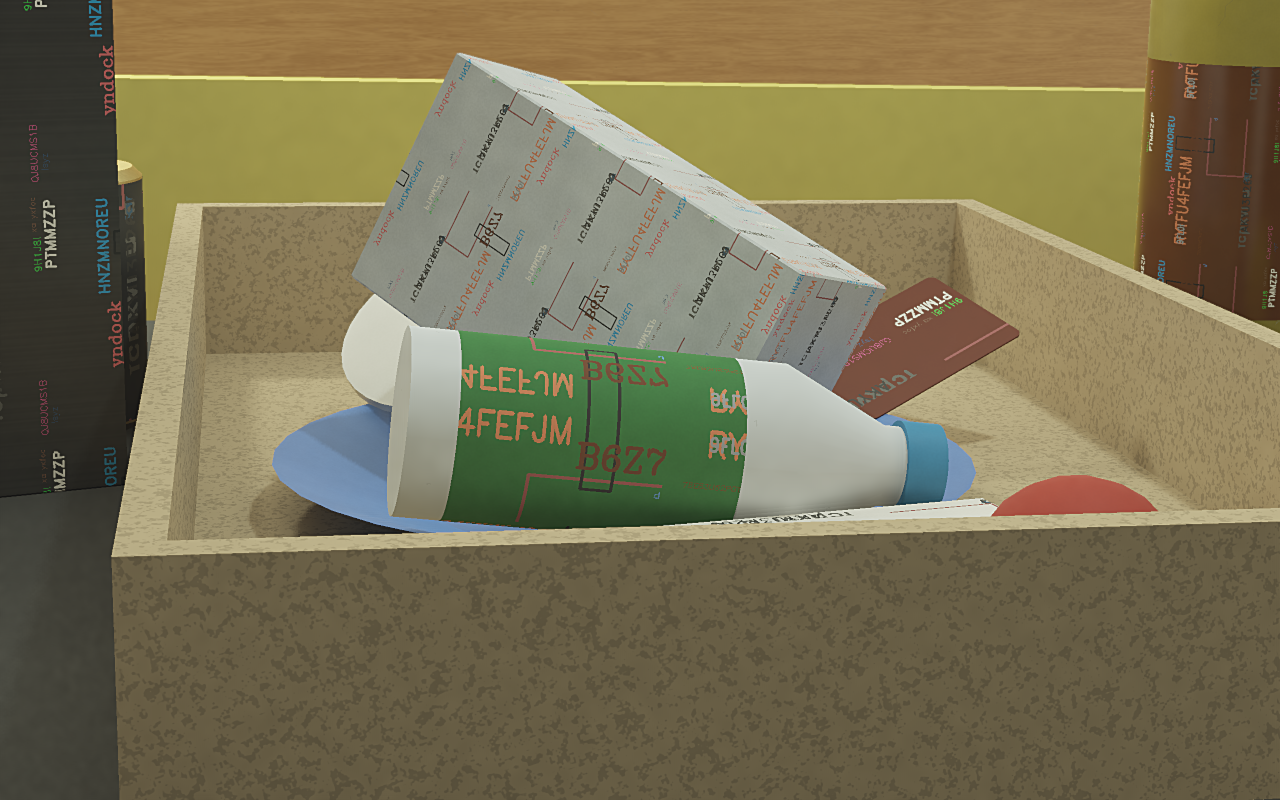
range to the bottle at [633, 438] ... 689 millimetres.
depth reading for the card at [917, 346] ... 950 millimetres.
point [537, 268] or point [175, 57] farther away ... Point [175, 57].
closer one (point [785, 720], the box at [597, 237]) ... Point [785, 720].
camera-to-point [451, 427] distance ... 679 millimetres.
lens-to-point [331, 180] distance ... 1276 millimetres.
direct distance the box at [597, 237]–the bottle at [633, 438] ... 132 millimetres.
